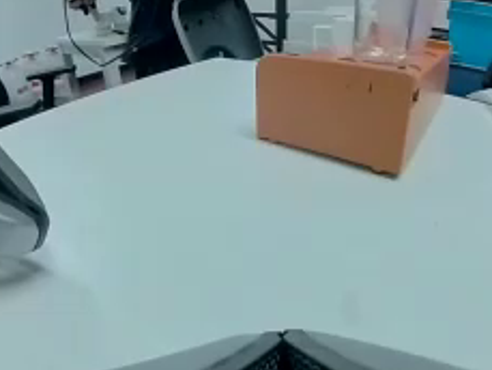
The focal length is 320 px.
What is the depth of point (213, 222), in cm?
21.3
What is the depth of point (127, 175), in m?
0.265
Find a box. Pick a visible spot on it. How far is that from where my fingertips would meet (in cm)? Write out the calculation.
Where the fingertips would meet: at (260, 328), depth ≈ 10.7 cm
Box: at (359, 112), depth ≈ 24.9 cm
Ahead = object depth - fingertip depth = 24.9 - 10.7 = 14.2 cm
Right of the fingertips ≈ 6.9 cm
Down from the fingertips ≈ -10.3 cm
Straight-line distance = √(ahead² + right² + down²) = √(14.2² + 6.9² + (-10.3)²) = 18.9 cm
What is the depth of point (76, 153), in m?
0.300
